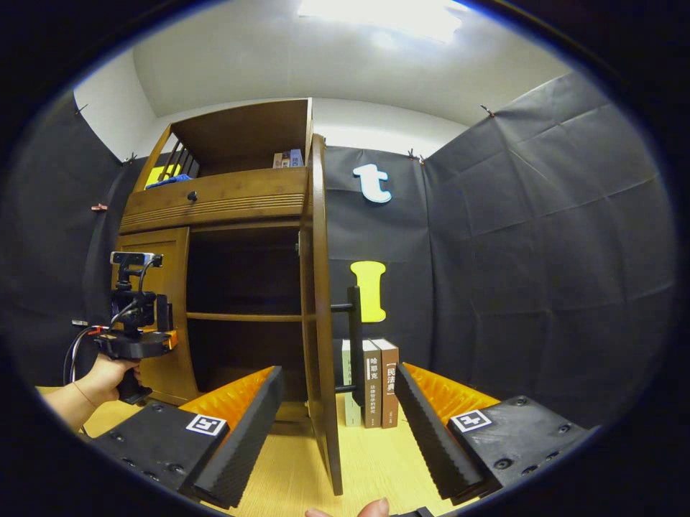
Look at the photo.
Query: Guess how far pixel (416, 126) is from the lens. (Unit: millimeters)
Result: approx. 2029 mm
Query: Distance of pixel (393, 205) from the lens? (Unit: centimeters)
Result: approx. 122.8 cm
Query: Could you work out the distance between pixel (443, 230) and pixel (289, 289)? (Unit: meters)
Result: approx. 0.853 m
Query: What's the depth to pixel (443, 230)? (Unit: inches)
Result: approx. 44.8 in
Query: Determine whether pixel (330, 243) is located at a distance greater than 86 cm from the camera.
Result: yes
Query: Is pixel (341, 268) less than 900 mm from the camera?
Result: no
